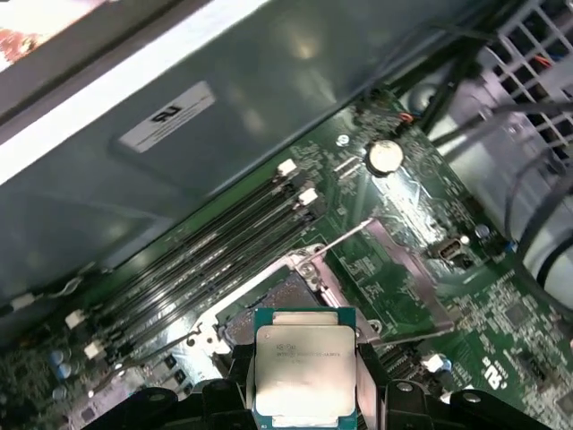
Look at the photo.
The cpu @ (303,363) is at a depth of 0.151 m.
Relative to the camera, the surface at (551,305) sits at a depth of 0.205 m.
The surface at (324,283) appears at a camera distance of 0.206 m.
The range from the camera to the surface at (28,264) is 0.142 m.
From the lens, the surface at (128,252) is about 0.214 m away.
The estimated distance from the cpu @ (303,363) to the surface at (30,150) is 0.125 m.
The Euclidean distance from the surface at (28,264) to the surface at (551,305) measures 0.269 m.
